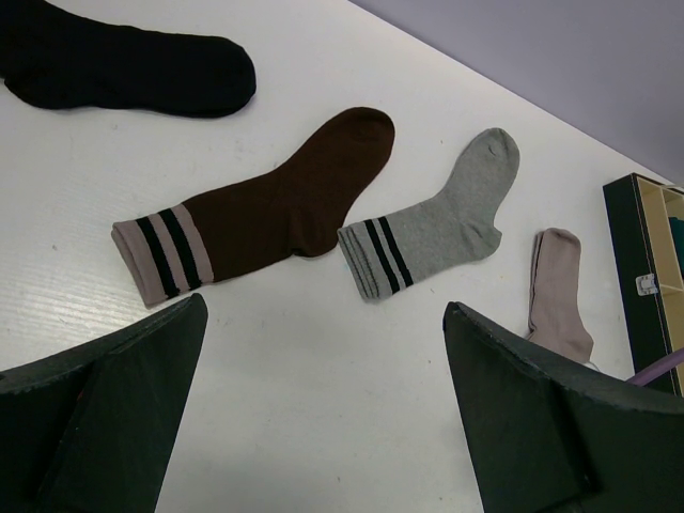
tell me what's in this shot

Black, brown, grey and dusty-pink socks are laid out on a white surface, with a dark compartment box at the right edge and two dark gripper fingers in front.

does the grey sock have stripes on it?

Yes, it has two black stripes near the cuff.

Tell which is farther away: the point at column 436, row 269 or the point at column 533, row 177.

The point at column 533, row 177 is more distant.

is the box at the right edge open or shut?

open

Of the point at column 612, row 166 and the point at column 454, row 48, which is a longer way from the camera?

Looks like the point at column 612, row 166.

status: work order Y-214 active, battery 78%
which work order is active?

Y-214

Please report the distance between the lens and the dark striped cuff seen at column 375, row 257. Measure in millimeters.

The depth is 424 mm.

